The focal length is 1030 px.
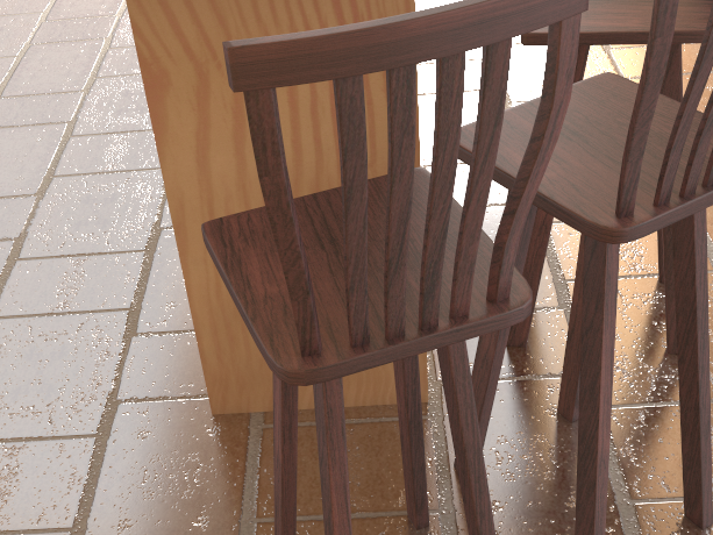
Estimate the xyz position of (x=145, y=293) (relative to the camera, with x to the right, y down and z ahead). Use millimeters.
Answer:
(-614, 76, 2986)

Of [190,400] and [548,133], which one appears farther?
[190,400]

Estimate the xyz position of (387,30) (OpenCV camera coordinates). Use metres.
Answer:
(0.03, -0.24, 1.05)

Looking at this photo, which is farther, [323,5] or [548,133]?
[323,5]

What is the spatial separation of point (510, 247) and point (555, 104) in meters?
0.23

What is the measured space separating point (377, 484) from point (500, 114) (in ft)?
4.32

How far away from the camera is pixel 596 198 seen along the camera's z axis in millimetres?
1626

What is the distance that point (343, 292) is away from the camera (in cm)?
147

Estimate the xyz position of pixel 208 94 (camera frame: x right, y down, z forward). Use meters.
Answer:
(-0.29, -0.34, 2.05)

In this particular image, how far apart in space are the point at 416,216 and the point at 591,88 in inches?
20.7

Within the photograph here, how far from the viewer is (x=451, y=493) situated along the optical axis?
7.45ft

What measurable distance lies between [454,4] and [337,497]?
80 cm

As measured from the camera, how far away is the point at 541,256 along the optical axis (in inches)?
99.5

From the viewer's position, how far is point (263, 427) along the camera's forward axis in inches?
97.9

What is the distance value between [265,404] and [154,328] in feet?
1.64

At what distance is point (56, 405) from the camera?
103 inches

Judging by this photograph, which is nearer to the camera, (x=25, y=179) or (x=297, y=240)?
(x=297, y=240)

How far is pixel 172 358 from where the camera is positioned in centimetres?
273

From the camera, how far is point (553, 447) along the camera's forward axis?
93.4 inches

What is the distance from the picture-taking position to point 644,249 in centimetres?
299

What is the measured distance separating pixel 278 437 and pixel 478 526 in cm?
40

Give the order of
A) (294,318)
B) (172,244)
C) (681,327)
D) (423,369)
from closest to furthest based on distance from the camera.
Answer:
(294,318)
(681,327)
(423,369)
(172,244)

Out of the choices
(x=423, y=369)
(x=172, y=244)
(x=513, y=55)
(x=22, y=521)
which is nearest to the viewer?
(x=22, y=521)
